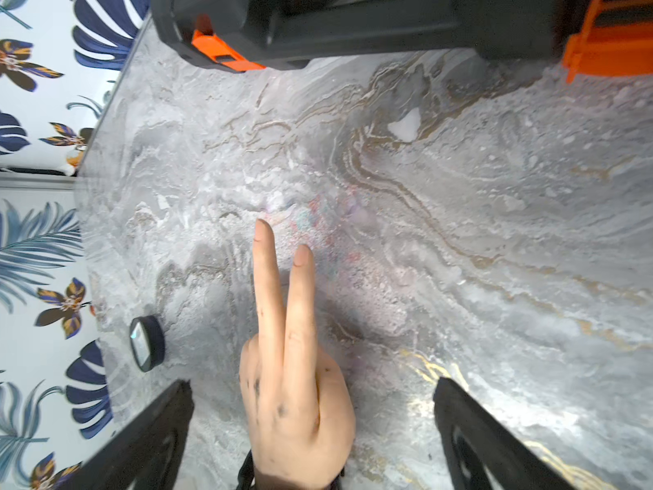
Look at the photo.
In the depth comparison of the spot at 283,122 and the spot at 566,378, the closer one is the spot at 566,378.
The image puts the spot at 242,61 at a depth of 208 mm.
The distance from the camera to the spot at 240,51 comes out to 189 mm.
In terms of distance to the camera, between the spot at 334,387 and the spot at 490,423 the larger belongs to the spot at 334,387.
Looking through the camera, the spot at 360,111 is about 201 mm away.
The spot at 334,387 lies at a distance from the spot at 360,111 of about 178 mm.
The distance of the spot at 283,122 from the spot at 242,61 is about 53 mm.
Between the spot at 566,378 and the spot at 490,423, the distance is 113 mm.
